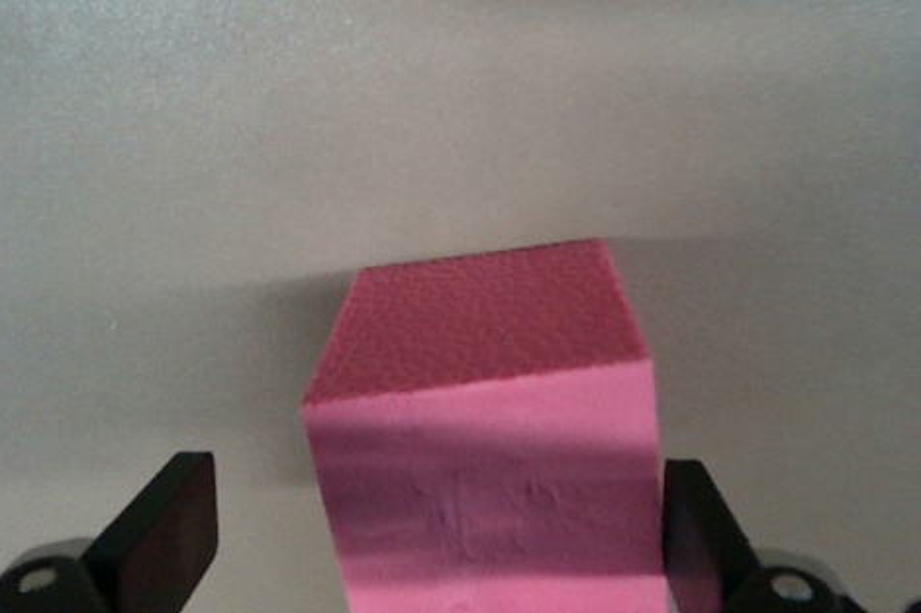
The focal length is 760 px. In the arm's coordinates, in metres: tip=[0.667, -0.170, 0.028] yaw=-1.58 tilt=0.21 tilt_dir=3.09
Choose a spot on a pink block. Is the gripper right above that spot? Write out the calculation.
Pink block: at (494, 467)
Going straight down, the gripper lands at: (440, 498)
Gap right in the image ≈ 0.013 m
Gap up in the image ≈ 0.026 m
Image right, in the arm's axes = (cos(yaw), sin(yaw)) = (cos(-1.58), sin(-1.58)) = (-0.009, -1.000)
Image up, in the arm's axes = (-sin(yaw), cos(yaw)) = (1.000, -0.009)
Move = gap right × image right + gap up × image up = 0.013 × (-0.009, -1.000) + 0.026 × (1.000, -0.009) = (0.026, -0.013) m
New position = tip + move = (0.667, -0.170) + (0.026, -0.013) = (0.693, -0.183) m
Length of the move = √(0.026² + (-0.013)²) = 0.029 m
Lined up (within 0.02 m)? 0.029 ≥ 0.02, so no
